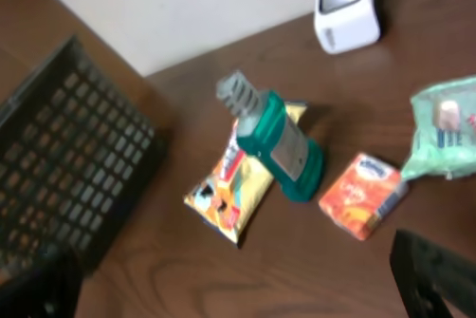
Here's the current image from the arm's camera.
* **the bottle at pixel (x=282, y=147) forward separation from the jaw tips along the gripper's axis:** 22.2 cm
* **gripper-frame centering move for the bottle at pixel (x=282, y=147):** 5.6 cm right; 6.0 cm down
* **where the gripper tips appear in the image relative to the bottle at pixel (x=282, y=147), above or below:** below
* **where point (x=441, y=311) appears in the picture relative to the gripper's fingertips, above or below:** below
